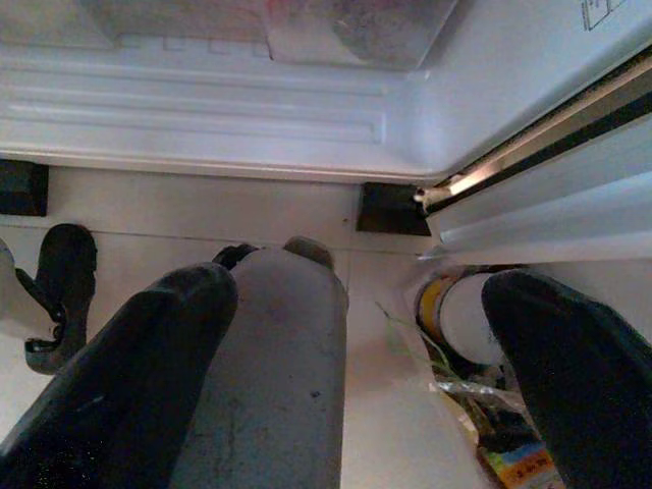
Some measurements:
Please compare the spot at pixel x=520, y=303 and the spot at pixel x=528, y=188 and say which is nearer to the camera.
spot at pixel x=520, y=303
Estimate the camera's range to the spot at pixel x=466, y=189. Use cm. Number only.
42.3
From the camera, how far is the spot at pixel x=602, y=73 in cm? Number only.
21.3
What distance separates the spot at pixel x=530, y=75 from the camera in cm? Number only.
27.6
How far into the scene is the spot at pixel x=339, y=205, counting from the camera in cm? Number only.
57.5
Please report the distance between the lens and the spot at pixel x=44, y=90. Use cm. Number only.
47.4
